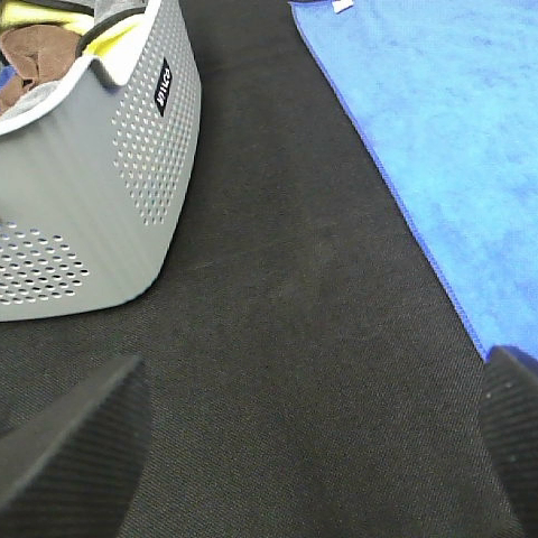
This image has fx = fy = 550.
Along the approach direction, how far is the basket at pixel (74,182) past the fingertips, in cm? 23.8cm
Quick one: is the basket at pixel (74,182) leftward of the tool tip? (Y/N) Y
